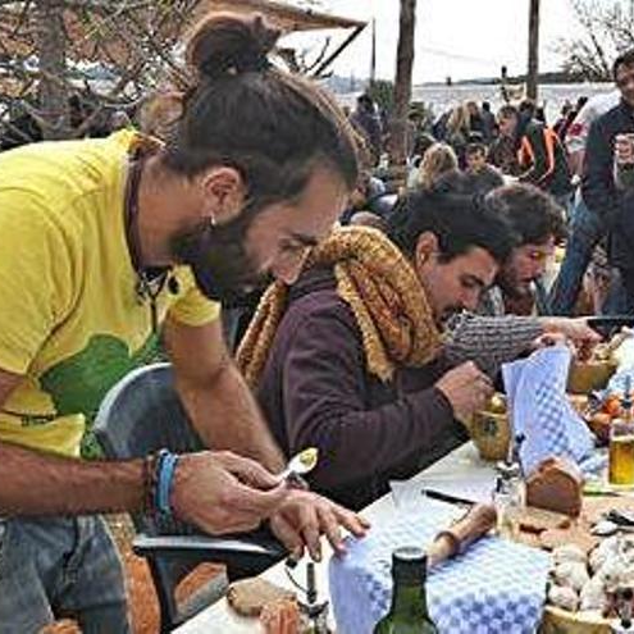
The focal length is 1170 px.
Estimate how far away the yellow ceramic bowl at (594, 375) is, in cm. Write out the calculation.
Endpoints: (569, 370), (615, 370)
Real span ≈ 11.2 cm
Apparent span = 615 - 569 = 46 px
Distance = focal length × real span / apparent span = 1170 × 11.2 / 46 = 284.9 cm
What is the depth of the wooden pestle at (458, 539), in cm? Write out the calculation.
Endpoints: (427, 560), (495, 508)
Real span ≈ 10.7 cm
Apparent span = √((495 - 427)² + (560 - 508)²) = 86 px
Distance = focal length × real span / apparent span = 1170 × 10.7 / 86 = 145.6 cm
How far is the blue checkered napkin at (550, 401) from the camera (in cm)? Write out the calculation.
Endpoints: (544, 347), (576, 464)
Real span ≈ 23.0 cm
Apparent span = √((576 - 544)² + (464 - 347)²) = 121 px
Distance = focal length × real span / apparent span = 1170 × 23.0 / 121 = 222.4 cm
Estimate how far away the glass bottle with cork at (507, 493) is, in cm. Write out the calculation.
Endpoints: (512, 436), (512, 539)
Real span ≈ 16.8 cm
Apparent span = 539 - 436 = 103 px
Distance = focal length × real span / apparent span = 1170 × 16.8 / 103 = 190.8 cm
